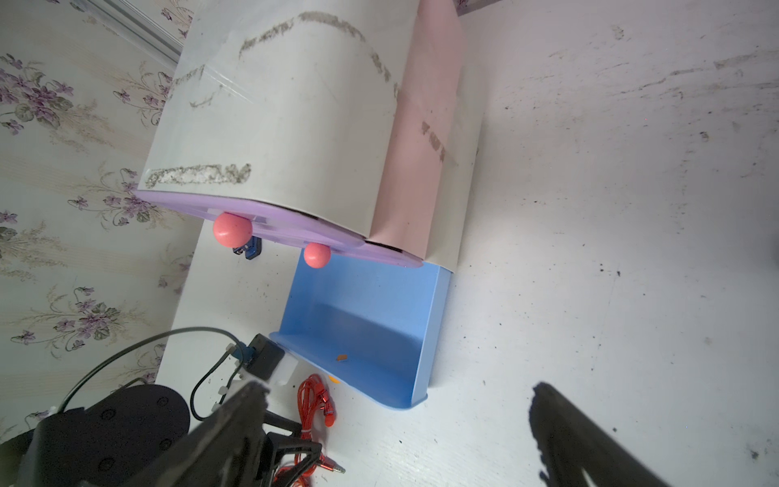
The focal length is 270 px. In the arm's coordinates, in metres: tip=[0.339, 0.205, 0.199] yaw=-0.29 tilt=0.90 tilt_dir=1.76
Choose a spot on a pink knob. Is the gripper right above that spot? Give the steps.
Pink knob: at (231, 225)
Spot straight below the gripper: (497, 360)
Gap right in the image ≈ -0.121 m
Gap up in the image ≈ 0.081 m
Image right, in the arm's axes = (cos(yaw), sin(yaw)) = (cos(-0.29), sin(-0.29)) = (0.958, -0.286)
Image up, in the arm's axes = (-sin(yaw), cos(yaw)) = (0.286, 0.958)
Move = gap right · image right + gap up · image up = -0.121 · (0.958, -0.286) + 0.081 · (0.286, 0.958) = (-0.093, 0.112) m
New position = tip + move = (0.339, 0.205) + (-0.093, 0.112) = (0.246, 0.317) m
Length of the move = √((-0.093)² + 0.112²) = 0.146 m
Lined up (within 0.02 m)? 0.146 ≥ 0.02, so no
